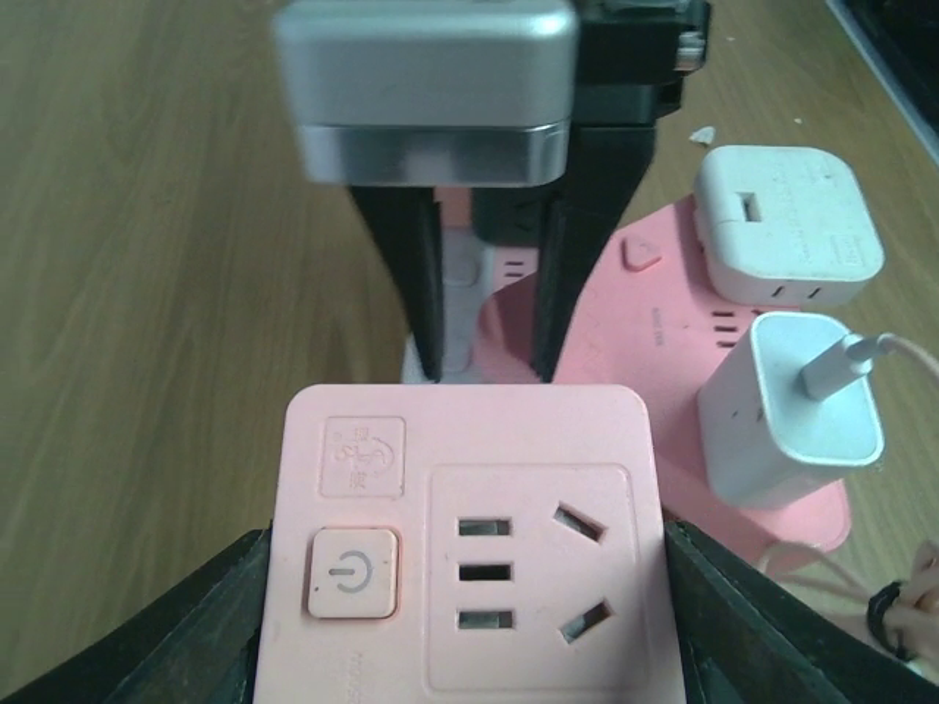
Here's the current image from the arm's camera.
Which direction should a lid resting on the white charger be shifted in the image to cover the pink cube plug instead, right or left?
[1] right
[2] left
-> 2
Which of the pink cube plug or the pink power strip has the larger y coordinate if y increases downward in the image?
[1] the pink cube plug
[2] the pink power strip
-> 1
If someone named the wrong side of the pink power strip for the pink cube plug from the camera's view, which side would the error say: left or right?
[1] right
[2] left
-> 1
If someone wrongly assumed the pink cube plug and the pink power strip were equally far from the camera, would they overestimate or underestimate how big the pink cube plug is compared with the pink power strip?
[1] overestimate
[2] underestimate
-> 1
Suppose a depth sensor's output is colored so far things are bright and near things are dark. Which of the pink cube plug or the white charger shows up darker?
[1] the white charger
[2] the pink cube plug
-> 2
